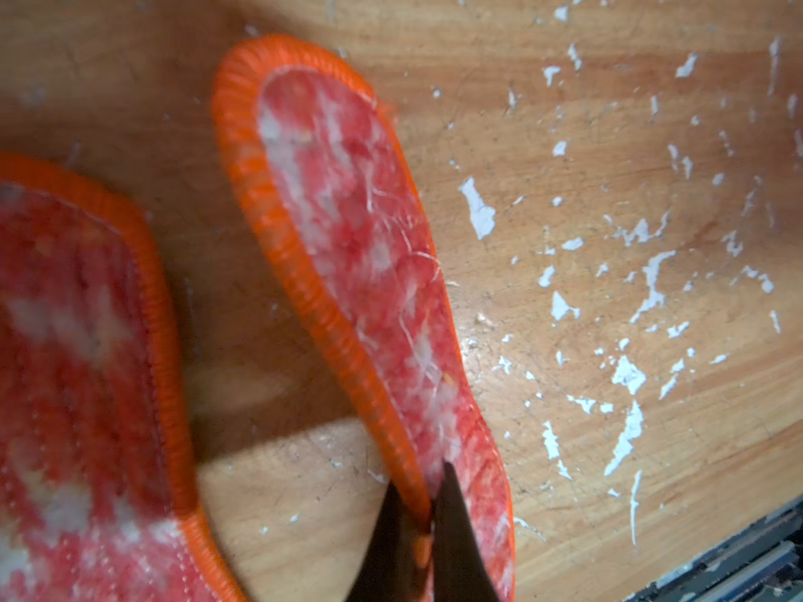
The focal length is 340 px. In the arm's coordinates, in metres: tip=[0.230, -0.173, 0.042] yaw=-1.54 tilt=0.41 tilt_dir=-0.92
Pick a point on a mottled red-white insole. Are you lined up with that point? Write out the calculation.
Mottled red-white insole: pixel (39, 417)
Where the gripper would land: (382, 424)
Gap right in the picture ≈ -0.088 m
Gap up in the picture ≈ 0.024 m
Picture right, in the arm's axes = (cos(yaw), sin(yaw)) = (cos(-1.54), sin(-1.54)) = (0.031, -1.000)
Picture up, in the arm's axes = (-sin(yaw), cos(yaw)) = (1.000, 0.031)
Move = gap right × picture right + gap up × picture up = -0.088 × (0.031, -1.000) + 0.024 × (1.000, 0.031) = (0.021, 0.089) m
Goal = tip + move = (0.230, -0.173) + (0.021, 0.089) = (0.251, -0.084) m
Length of the move = √(0.021² + 0.089²) = 0.091 m
Lined up (within 0.02 m)? 0.091 ≥ 0.02, so no
